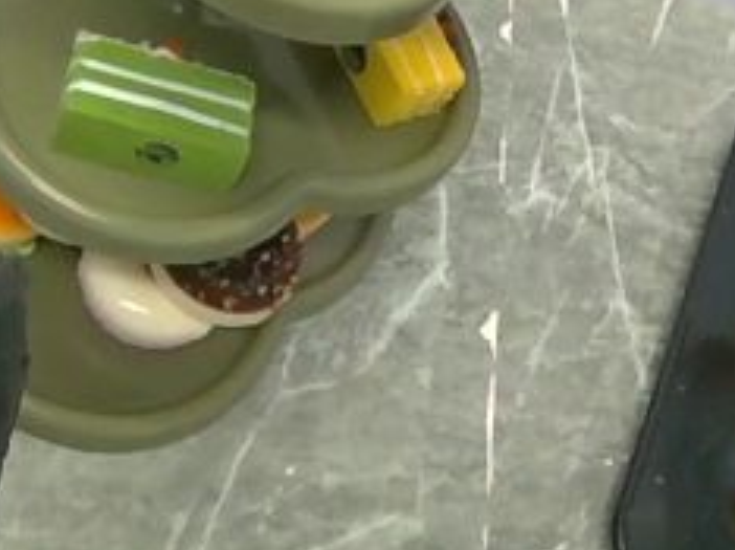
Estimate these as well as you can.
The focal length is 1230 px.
1. If the camera swivels sideways, in which direction, right or left, does the green pastry near 155,105 get centred before it is lost?
left
2. From the camera's own point of view, is the green pastry near 155,105 toward its left or right?
left
